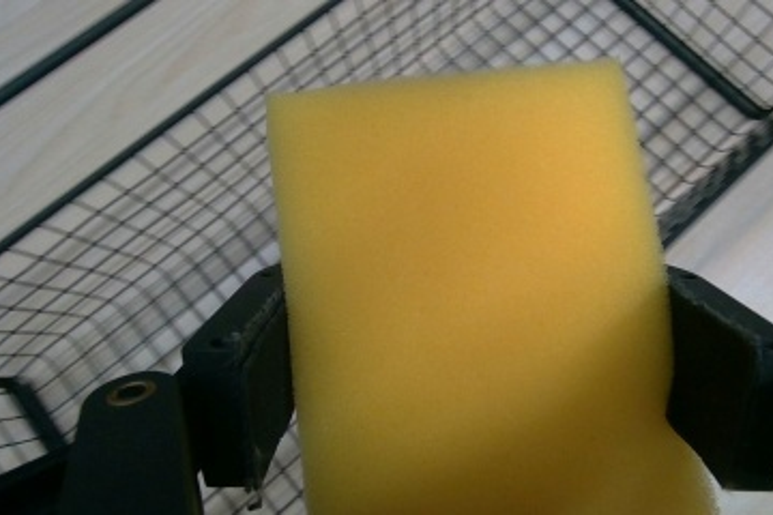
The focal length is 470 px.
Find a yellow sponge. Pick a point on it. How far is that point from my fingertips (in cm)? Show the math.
Where the fingertips would meet: pixel (469, 288), depth ≈ 11.4 cm
Yellow sponge: pixel (469, 301), depth ≈ 7.8 cm
Forward = object depth - fingertip depth = 7.8 - 11.4 = -3.6 cm
Right of the fingertips ≈ -0.3 cm
Down from the fingertips ≈ 0.0 cm
Total distance = sqrt(forward^2 + right^2 + down^2) = sqrt((-3.6)^2 + (-0.3)^2 + 0.0^2) = 3.6 cm
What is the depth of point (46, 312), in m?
0.214
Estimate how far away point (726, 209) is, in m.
0.233
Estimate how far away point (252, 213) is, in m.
0.238
